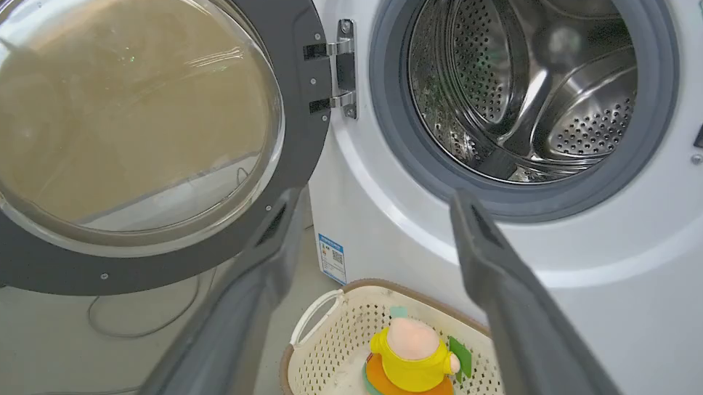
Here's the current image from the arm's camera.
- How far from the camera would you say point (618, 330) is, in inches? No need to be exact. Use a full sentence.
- The depth of point (618, 330) is 16 inches.
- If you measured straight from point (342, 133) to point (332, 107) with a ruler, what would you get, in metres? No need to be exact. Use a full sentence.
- Measured point to point, point (342, 133) and point (332, 107) are 0.06 metres apart.
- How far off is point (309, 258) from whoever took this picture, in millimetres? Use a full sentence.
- Measured from the camera, point (309, 258) is 898 millimetres away.
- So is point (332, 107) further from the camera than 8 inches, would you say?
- Yes
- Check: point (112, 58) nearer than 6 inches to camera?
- No
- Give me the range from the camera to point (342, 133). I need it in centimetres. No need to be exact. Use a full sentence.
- Along the camera's viewing axis, point (342, 133) is 57 centimetres out.
